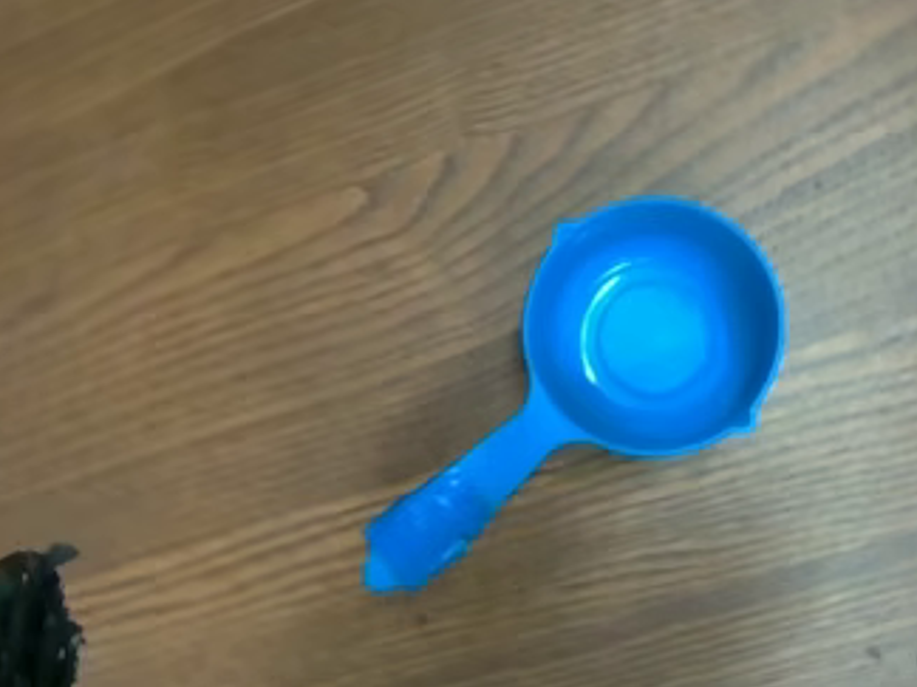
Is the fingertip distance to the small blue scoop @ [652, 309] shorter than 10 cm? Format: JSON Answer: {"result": false}
